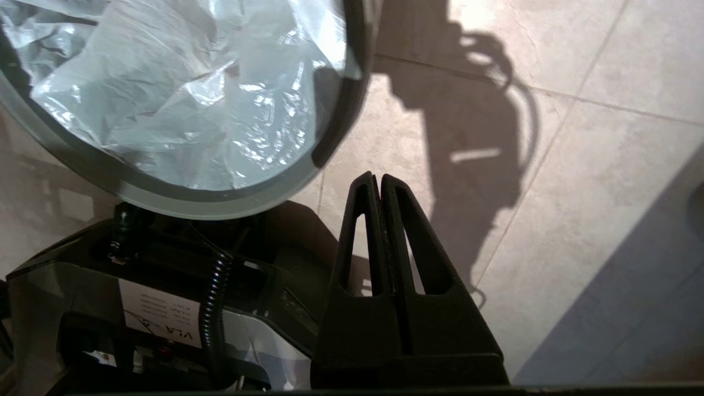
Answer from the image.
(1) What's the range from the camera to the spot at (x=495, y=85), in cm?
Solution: 45 cm.
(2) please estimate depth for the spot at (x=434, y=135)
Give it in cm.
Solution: Roughly 50 cm.
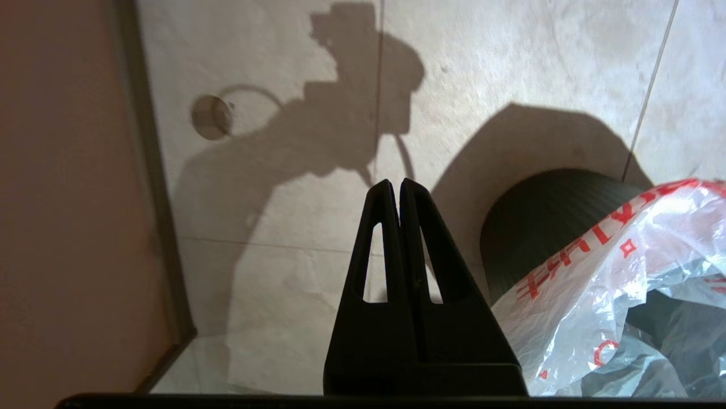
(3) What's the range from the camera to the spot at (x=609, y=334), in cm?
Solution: 21 cm.
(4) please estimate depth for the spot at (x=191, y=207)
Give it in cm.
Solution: Roughly 55 cm.
